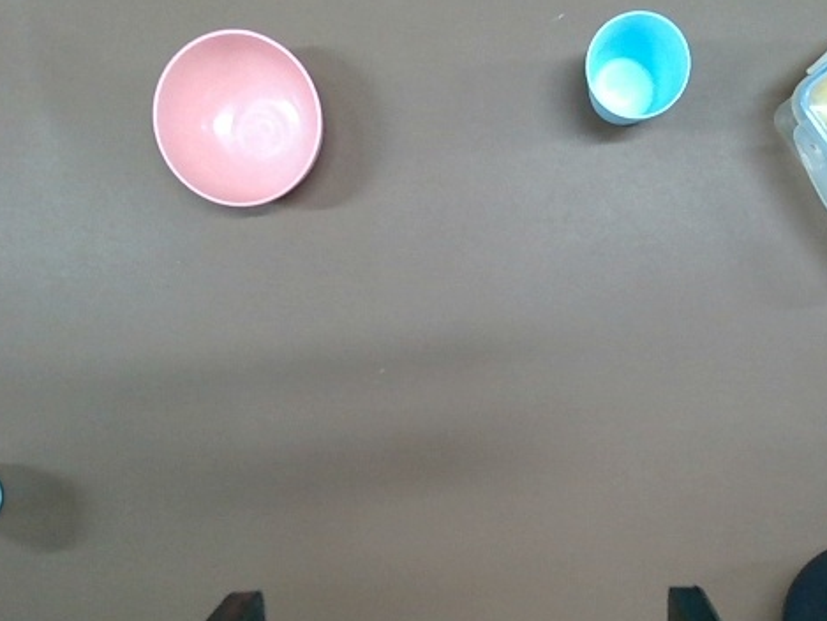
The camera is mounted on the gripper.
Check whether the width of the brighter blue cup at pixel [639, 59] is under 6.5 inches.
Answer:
Yes
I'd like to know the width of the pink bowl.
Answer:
Approx. 5.2 inches
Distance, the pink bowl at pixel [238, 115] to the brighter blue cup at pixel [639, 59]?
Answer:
Approx. 13.3 inches
